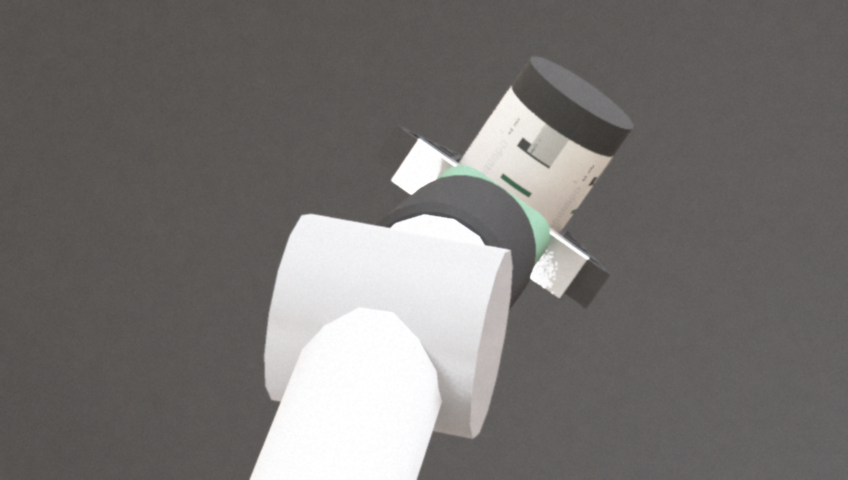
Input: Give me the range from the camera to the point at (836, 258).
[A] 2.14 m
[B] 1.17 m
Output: A
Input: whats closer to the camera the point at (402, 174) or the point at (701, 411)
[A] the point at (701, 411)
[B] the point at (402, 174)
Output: B
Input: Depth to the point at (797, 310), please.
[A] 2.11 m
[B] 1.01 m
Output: A
